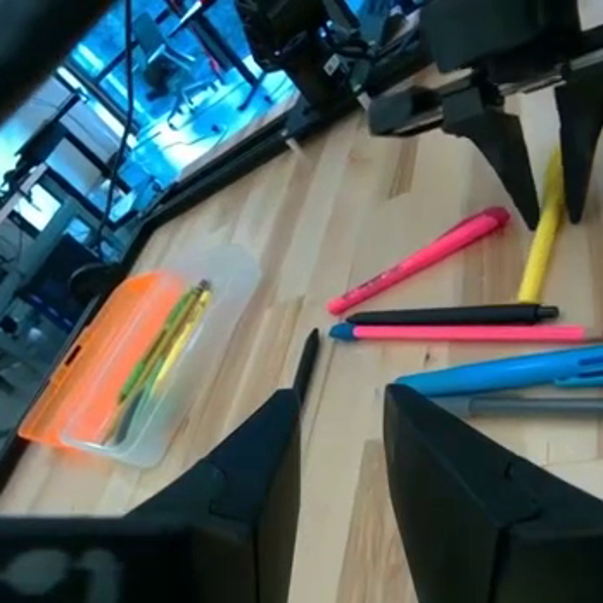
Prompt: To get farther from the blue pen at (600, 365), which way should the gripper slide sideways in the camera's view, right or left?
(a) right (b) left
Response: b

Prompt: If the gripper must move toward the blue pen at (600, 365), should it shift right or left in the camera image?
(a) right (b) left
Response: a

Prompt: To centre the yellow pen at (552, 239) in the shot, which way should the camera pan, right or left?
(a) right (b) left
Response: a

